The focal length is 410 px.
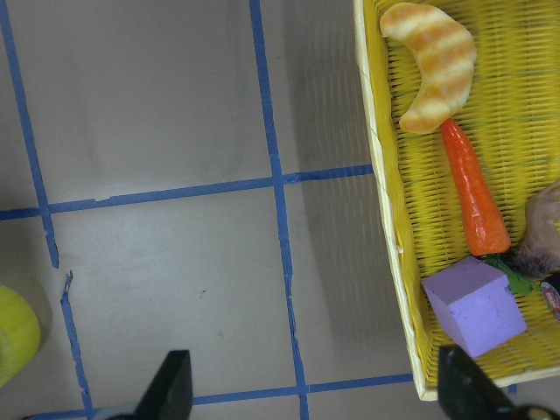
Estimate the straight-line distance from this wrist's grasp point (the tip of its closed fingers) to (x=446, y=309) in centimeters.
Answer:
25.7

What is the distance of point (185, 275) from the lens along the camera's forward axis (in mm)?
430

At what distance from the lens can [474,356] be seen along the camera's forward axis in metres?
0.372

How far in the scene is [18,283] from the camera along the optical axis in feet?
1.426

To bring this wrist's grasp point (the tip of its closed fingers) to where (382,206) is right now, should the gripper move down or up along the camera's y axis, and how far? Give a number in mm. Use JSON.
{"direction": "up", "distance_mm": 62}

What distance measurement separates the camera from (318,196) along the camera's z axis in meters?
0.414

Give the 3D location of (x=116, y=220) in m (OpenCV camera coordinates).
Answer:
(-0.170, 0.009, 0.419)

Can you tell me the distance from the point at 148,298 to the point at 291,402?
19.8 centimetres

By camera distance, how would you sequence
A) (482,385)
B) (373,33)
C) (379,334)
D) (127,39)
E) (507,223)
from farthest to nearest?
(379,334)
(507,223)
(127,39)
(373,33)
(482,385)

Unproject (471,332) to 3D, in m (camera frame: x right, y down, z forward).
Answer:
(0.172, 0.109, 0.367)

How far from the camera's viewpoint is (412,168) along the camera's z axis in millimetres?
402

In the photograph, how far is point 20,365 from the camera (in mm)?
417

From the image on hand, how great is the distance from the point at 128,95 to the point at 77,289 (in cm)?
21.1

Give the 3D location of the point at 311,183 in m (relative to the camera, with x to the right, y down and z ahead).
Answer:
(0.030, -0.028, 0.412)

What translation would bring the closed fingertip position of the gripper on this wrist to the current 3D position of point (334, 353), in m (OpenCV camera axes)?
(0.047, 0.099, 0.286)

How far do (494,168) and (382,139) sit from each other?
0.139 meters

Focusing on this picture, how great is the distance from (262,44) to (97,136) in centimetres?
18.6

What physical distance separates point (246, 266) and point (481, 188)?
0.243m

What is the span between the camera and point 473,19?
378 mm

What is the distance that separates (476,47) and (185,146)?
295 millimetres

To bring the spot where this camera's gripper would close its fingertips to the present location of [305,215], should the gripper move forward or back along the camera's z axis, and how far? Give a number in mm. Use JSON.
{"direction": "forward", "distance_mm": 258}

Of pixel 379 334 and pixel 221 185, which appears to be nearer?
pixel 221 185

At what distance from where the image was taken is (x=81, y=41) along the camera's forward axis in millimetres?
387

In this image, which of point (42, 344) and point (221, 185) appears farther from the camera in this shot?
point (42, 344)

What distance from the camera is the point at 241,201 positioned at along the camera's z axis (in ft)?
1.363

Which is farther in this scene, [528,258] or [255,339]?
[255,339]

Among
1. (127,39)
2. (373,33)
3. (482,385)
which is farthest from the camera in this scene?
(127,39)
